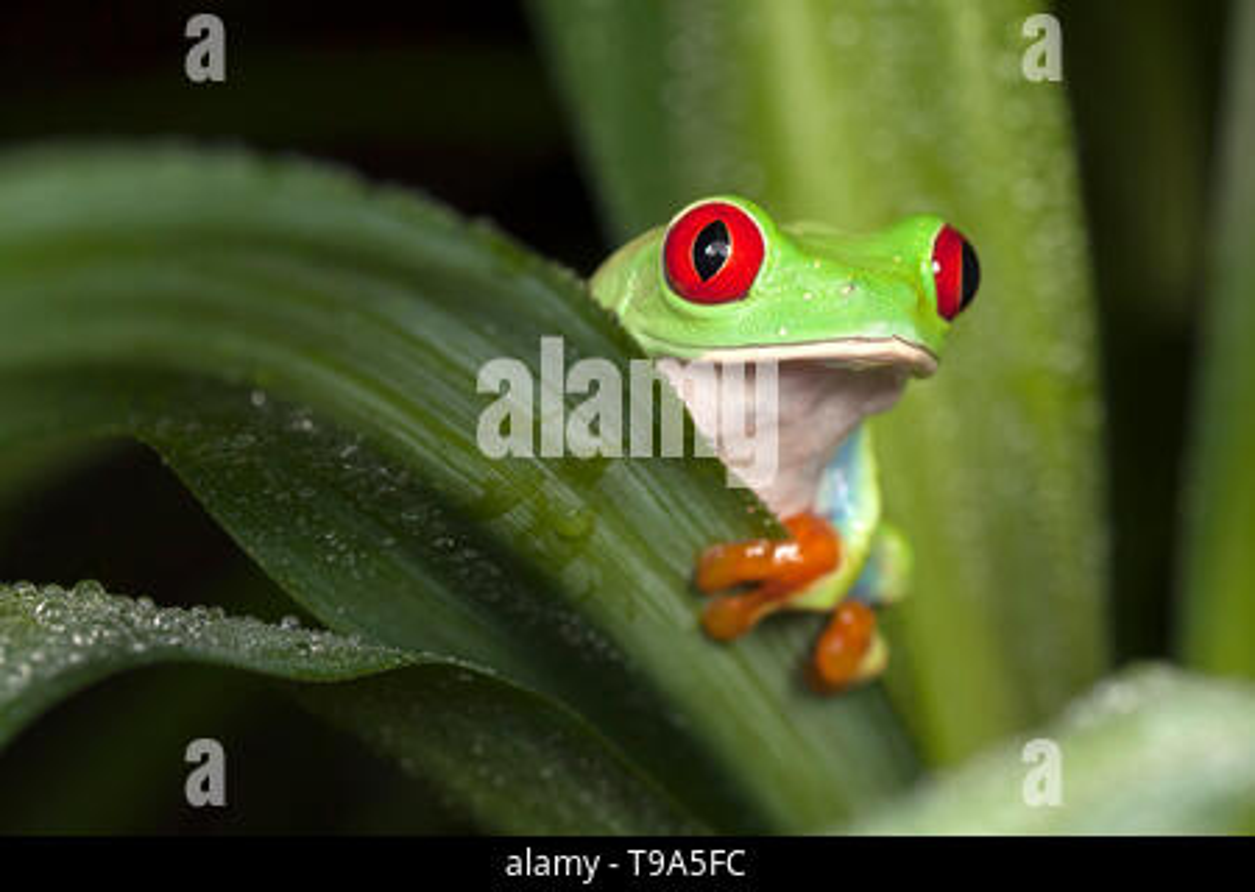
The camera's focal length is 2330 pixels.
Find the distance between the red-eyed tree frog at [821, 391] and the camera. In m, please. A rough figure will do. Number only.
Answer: 0.14
